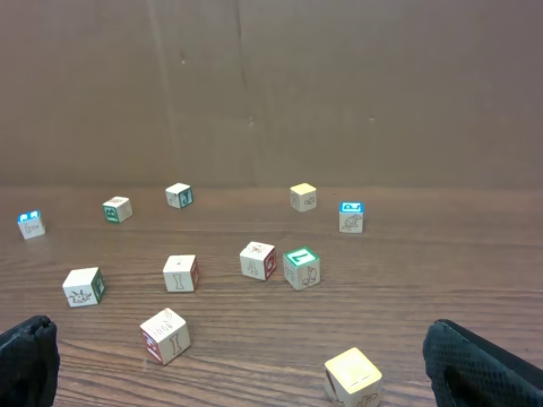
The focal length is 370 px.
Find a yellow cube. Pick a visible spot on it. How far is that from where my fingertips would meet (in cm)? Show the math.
Where the fingertips would meet: pixel (249, 336), depth ≈ 9.5 cm
Yellow cube: pixel (352, 383), depth ≈ 24.9 cm
Forward = object depth - fingertip depth = 24.9 - 9.5 = 15.4 cm
Right of the fingertips ≈ 7.0 cm
Down from the fingertips ≈ 9.0 cm
Distance = sqrt(forward^2 + right^2 + down^2) = sqrt(15.4^2 + 7.0^2 + 9.0^2) = 19.2 cm
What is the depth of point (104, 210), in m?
0.569
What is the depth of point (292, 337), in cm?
32.9
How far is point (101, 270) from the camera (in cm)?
45.5
